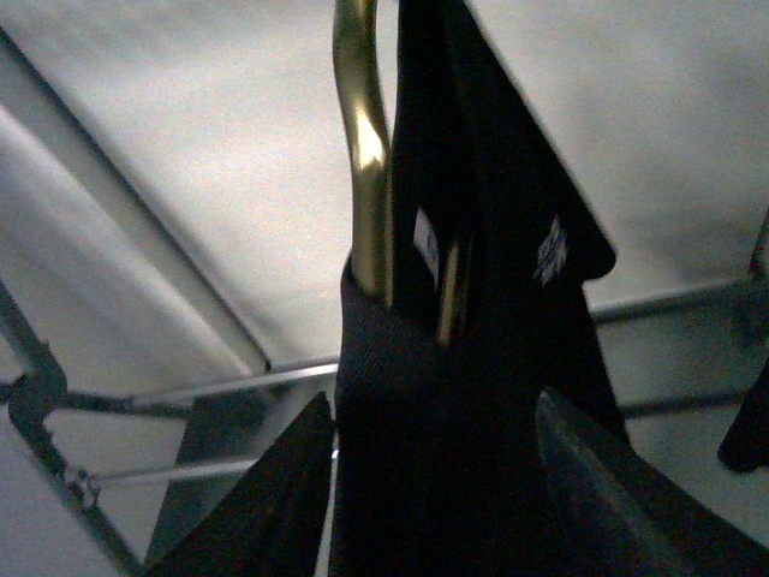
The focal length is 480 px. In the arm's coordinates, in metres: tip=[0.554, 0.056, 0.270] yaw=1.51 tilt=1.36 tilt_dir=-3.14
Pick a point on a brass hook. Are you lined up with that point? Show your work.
Brass hook: pixel (361, 144)
Spot straight below the gripper: (422, 401)
Offset right in the picture ~ 0.000 m
Offset up in the picture ~ 0.036 m
Picture right, in the arm's axes = (cos(yaw), sin(yaw)) = (cos(1.51), sin(1.51)) = (0.061, 0.998)
Picture up, in the arm's axes = (-sin(yaw), cos(yaw)) = (-0.998, 0.061)
Move = offset right * picture right + offset up * picture up = 0.000 * (0.061, 0.998) + 0.036 * (-0.998, 0.061) = (-0.036, 0.002) m
Goal = tip + move = (0.554, 0.056) + (-0.036, 0.002) = (0.518, 0.058) m
Length of the move = sqrt((-0.036)**2 + 0.002**2) = 0.036 m
Lined up (within 0.02 m)? 0.036 >= 0.02, so no
